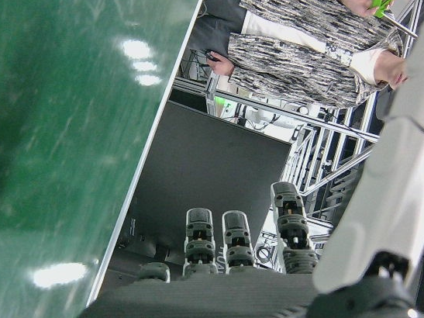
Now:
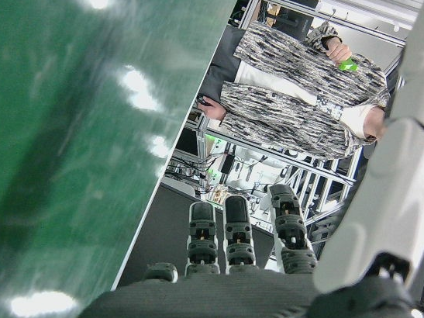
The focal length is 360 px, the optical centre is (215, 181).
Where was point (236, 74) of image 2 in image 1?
[242, 25]
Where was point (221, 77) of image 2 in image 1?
[227, 29]
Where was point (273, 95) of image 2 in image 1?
[280, 44]
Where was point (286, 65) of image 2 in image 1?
[293, 13]
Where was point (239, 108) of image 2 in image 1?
[247, 60]
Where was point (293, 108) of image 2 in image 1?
[301, 56]
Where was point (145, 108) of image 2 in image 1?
out of view
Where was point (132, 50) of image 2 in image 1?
out of view
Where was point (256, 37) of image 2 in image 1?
out of view
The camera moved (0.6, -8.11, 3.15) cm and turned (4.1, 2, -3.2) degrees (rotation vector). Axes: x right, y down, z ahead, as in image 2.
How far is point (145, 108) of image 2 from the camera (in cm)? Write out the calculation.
In image 1: out of view, so can't triangulate
Depth by eye ~ 18.8 cm
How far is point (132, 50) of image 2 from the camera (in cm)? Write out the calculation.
In image 1: out of view, so can't triangulate
Depth by eye ~ 14.6 cm
